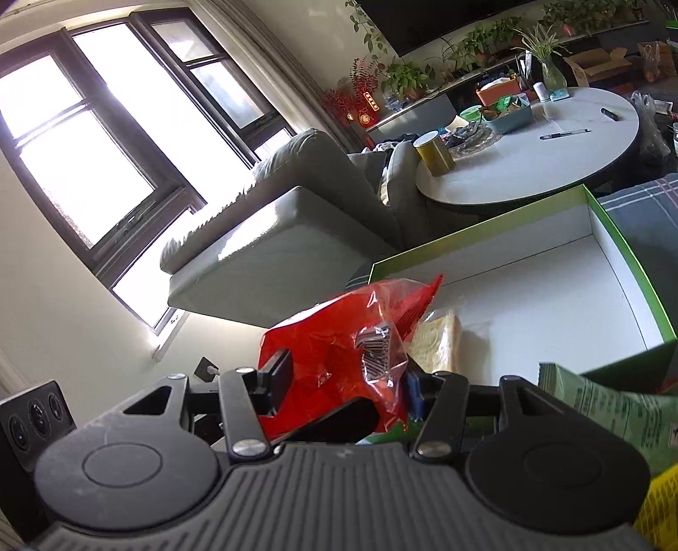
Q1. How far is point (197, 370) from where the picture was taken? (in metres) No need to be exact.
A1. 1.03 m.

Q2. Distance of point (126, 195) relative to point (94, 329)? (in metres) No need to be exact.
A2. 0.62 m.

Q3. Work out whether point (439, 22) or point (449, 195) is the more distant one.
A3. Point (439, 22).

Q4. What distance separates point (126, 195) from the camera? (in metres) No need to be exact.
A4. 1.07 m.

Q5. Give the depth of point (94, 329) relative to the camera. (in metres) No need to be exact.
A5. 0.76 m.

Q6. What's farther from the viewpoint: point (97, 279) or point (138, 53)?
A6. Point (138, 53).

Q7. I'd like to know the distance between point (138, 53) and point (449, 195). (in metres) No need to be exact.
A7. 1.92 m.

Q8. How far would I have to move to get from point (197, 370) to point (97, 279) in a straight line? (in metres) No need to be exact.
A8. 0.49 m.

